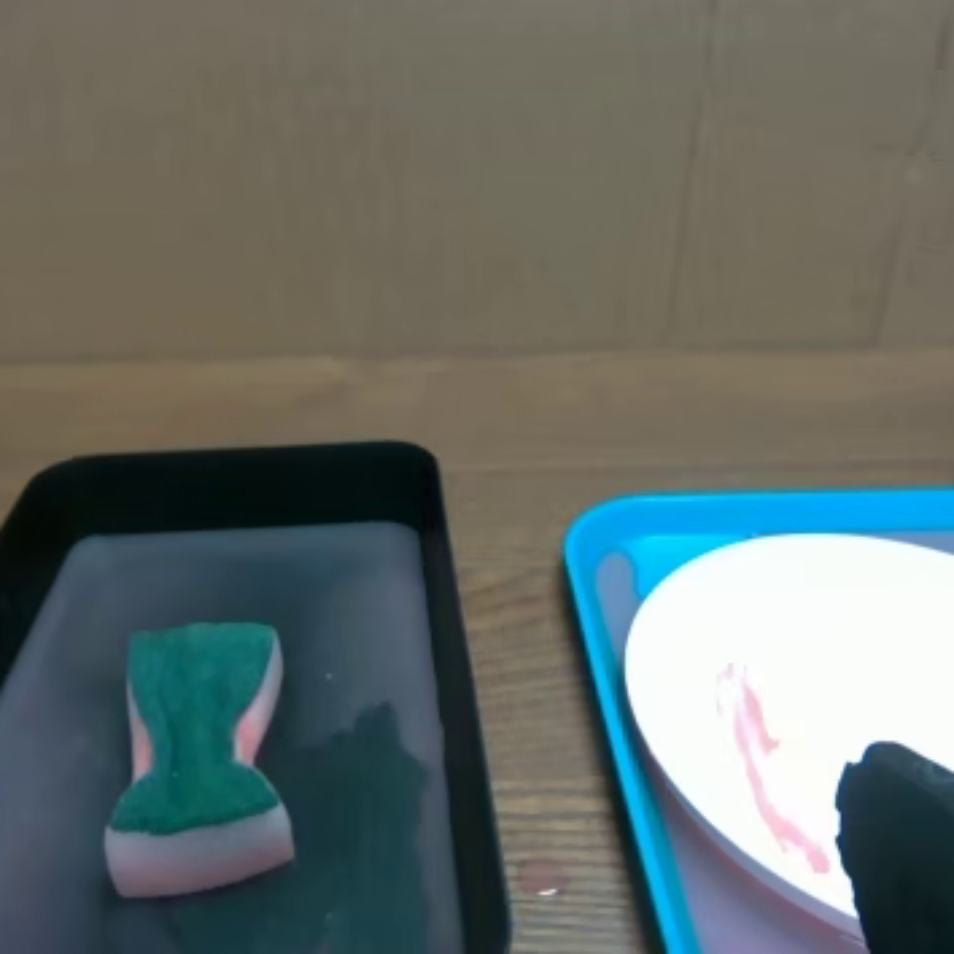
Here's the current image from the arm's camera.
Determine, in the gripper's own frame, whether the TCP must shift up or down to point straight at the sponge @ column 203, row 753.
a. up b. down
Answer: b
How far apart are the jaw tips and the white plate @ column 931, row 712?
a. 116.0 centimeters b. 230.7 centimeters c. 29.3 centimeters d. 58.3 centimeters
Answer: c
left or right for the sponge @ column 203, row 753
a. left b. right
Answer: a
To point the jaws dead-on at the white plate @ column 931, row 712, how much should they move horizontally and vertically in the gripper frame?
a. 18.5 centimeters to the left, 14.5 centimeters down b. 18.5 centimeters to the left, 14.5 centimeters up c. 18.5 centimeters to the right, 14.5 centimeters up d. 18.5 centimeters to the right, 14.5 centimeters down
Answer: d
